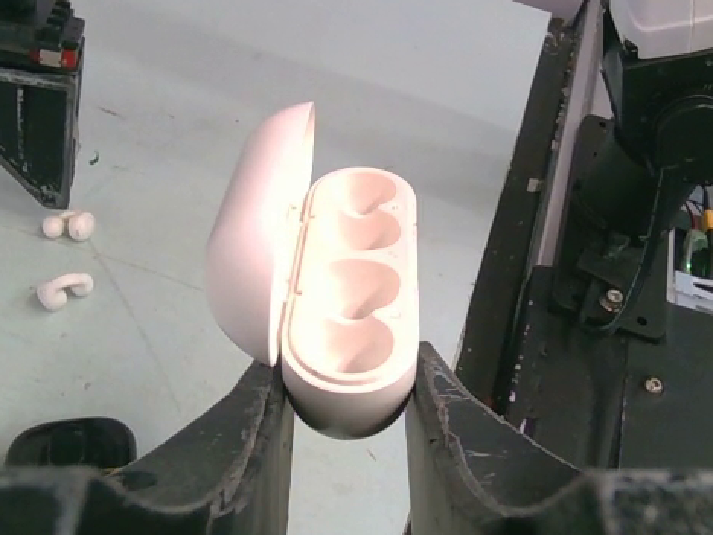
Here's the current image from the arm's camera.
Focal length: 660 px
How far is the surface at 136,301 from the surface at 470,436, in inches? Reply in plain English. Answer: The distance of the surface at 136,301 from the surface at 470,436 is about 11.7in.
How far is the surface at 282,58 from the surface at 22,44, in inches? Reply in plain English. Answer: The distance of the surface at 282,58 from the surface at 22,44 is about 9.5in.
How far is the surface at 151,40 from the surface at 23,433, in inches? Reply in plain English. Answer: The distance of the surface at 151,40 from the surface at 23,433 is about 13.0in.
How far into the scene is the surface at 151,40, counting from the camera, in inches? Reply in plain English. Answer: From the look of it, the surface at 151,40 is 19.9in from the camera.
How far back from the lens is the surface at 23,433, in inches? Reply in plain English. Answer: The surface at 23,433 lies at roughly 11.2in from the camera.
What is the distance between the camera and the surface at 81,406, in inches? Reply in plain English. Answer: Along the camera's viewing axis, the surface at 81,406 is 12.4in out.
Do you think the surface at 282,58 or the surface at 136,301 is closer to the camera? Reply in plain English. Answer: The nearer to the camera, of the surface at 282,58 and the surface at 136,301, is the surface at 136,301.
